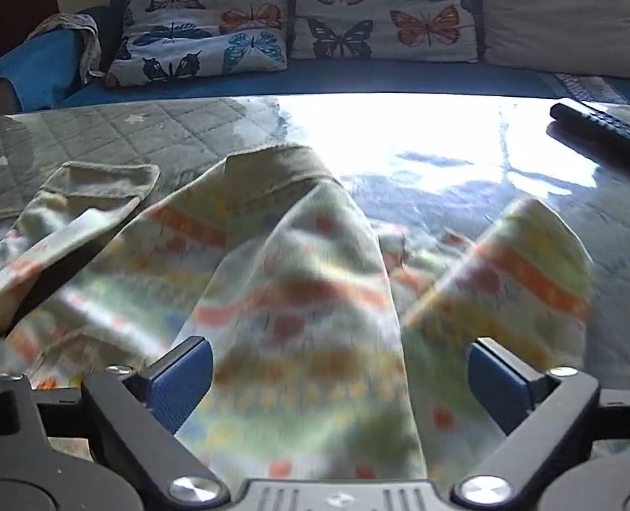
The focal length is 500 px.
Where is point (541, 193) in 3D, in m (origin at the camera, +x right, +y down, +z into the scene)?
(0.157, -0.042, 0.318)

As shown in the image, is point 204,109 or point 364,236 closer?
point 364,236

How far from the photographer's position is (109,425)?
0.075 m

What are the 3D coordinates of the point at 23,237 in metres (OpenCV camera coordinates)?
(-0.206, -0.010, 0.308)

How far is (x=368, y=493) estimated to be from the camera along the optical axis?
0.187 ft

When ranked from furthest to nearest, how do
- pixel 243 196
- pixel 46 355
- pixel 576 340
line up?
pixel 243 196
pixel 46 355
pixel 576 340

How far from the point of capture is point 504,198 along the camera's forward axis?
0.316 metres

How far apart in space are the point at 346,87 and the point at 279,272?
3.869 ft

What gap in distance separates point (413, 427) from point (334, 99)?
35.1 centimetres

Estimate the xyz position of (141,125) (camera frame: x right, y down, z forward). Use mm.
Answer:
(-166, -121, 441)

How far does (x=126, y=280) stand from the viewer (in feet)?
0.907

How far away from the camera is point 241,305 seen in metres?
0.232

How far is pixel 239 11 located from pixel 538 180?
1458 millimetres

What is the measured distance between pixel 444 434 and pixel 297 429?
0.058 metres

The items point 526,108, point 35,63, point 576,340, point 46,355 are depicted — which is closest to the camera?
point 576,340

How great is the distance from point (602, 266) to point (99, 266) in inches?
11.83

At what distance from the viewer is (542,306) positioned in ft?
0.711

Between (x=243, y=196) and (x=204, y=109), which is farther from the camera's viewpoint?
(x=204, y=109)

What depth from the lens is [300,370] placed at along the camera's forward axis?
19.3 cm

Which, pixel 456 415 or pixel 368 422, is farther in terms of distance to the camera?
pixel 456 415

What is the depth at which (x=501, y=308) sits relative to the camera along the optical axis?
0.698 feet

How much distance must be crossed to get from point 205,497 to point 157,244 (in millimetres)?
252

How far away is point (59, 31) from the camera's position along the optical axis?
140.9 cm
